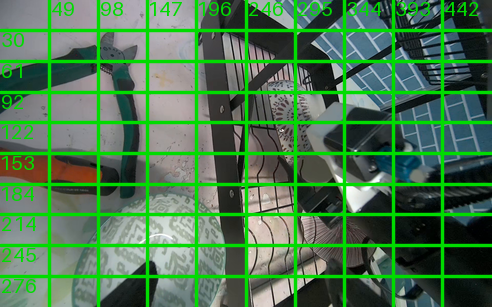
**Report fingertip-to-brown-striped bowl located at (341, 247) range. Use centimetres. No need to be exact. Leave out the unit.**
29

